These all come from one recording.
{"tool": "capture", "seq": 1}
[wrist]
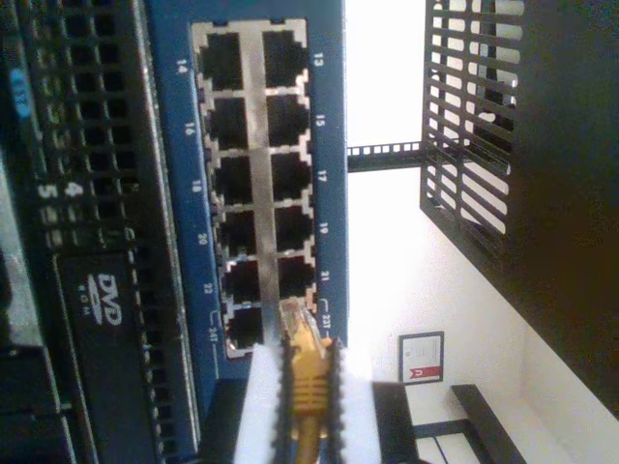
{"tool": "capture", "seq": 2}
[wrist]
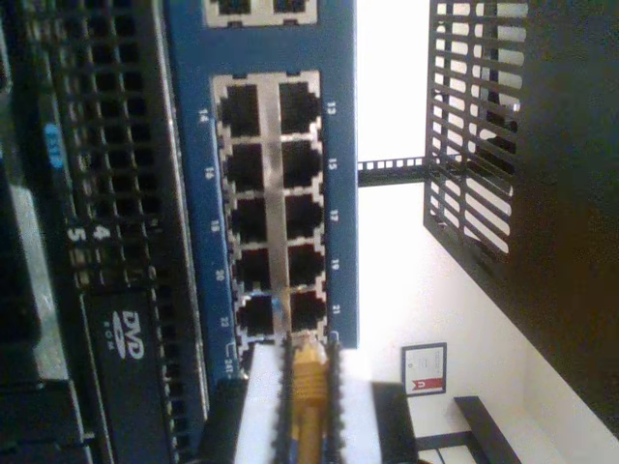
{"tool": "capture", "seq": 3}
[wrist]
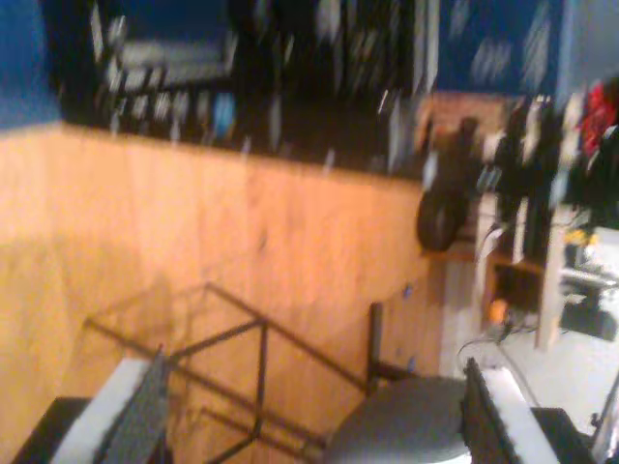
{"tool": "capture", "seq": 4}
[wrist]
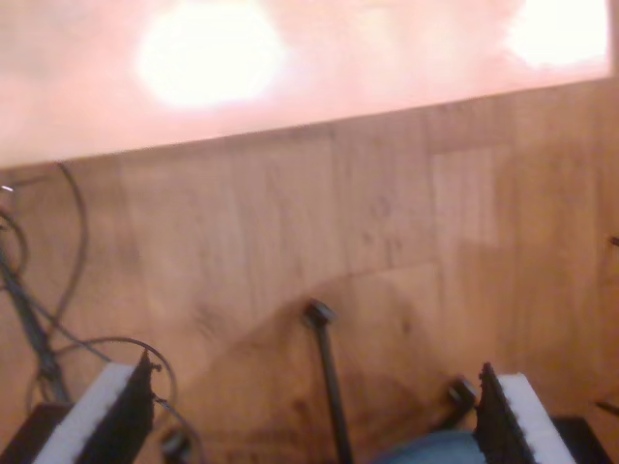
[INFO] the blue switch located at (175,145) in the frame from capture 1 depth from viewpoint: 14 cm
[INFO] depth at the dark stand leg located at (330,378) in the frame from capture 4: 33 cm
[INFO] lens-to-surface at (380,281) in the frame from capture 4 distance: 34 cm
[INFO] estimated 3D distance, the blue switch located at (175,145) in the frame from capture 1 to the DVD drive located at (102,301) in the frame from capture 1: 4 cm
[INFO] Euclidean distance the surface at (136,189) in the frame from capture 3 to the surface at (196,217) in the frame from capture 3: 18 cm
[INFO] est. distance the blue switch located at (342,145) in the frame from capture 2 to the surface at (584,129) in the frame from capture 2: 22 cm
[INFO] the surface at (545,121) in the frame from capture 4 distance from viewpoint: 34 cm
